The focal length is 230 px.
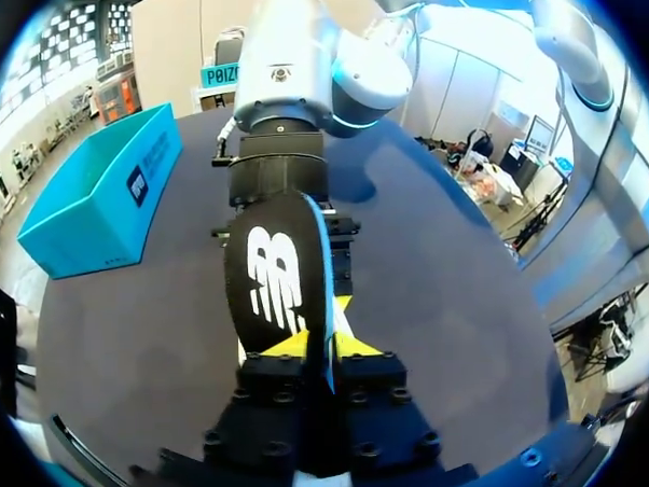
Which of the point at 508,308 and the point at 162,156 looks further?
the point at 162,156

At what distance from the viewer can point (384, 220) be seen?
1.172ft

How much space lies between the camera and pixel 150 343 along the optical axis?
201mm

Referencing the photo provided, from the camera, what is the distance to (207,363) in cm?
20.3

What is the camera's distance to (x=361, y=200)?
38.1 cm

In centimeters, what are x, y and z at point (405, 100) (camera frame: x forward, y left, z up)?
(177.0, -77.9, 136.4)

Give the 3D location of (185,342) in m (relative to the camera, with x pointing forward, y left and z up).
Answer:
(0.213, 0.162, -0.115)

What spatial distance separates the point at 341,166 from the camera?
44.2 cm

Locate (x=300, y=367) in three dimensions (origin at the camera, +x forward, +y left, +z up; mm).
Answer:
(76, 9, -46)

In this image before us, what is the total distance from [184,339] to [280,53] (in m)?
0.314

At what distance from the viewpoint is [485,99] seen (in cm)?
162.8

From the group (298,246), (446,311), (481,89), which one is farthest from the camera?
(481,89)

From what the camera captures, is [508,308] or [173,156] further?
[173,156]

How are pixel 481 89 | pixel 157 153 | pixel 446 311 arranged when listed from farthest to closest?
1. pixel 481 89
2. pixel 157 153
3. pixel 446 311

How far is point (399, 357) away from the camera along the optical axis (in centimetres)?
22.7

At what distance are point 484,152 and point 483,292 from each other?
2424mm

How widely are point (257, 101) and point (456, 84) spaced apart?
2.455 metres

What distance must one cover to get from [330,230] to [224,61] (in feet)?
5.219

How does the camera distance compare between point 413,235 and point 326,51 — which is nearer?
point 326,51

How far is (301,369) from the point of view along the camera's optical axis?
0.247ft

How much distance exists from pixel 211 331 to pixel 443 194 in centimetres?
47.2

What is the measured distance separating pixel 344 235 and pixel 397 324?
137 mm

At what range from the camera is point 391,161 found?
0.479m
